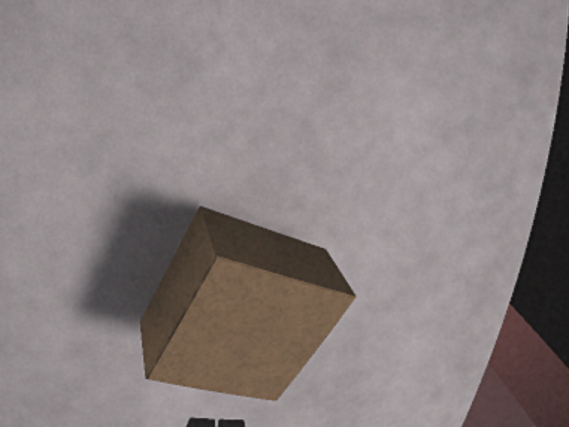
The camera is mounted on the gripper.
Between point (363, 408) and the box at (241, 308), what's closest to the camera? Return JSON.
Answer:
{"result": "box at (241, 308)"}
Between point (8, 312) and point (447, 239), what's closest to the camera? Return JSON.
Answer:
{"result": "point (8, 312)"}
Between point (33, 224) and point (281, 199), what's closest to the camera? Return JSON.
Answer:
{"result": "point (33, 224)"}
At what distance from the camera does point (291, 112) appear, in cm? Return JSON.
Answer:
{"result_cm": 20.2}
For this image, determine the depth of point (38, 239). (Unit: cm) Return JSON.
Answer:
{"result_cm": 19.5}
